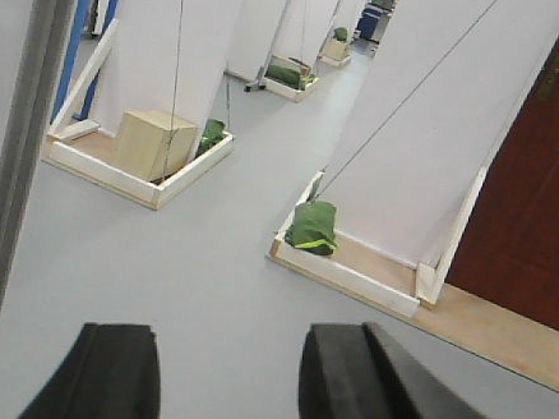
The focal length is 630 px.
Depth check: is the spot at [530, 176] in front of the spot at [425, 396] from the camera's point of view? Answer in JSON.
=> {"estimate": false}
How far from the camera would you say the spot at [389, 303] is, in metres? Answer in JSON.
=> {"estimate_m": 2.49}
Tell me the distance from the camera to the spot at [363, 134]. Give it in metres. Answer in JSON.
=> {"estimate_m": 2.78}
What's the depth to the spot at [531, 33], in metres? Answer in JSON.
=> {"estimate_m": 2.52}
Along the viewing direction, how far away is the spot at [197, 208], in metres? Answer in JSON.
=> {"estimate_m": 2.71}
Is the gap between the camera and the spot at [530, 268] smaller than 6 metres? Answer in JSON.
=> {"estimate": true}
